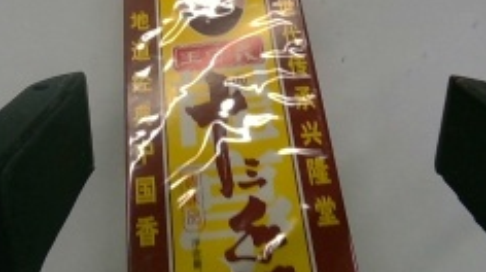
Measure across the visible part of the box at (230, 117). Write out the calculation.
Real size ≈ 5.7 cm
Edge pixels: (127, 128), (322, 109)
Size in pixels = sqrt((322 - 127)^2 + (128 - 109)^2) = 196 px
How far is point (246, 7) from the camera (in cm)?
14.6
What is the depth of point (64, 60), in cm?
16.5
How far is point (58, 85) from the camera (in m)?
0.088
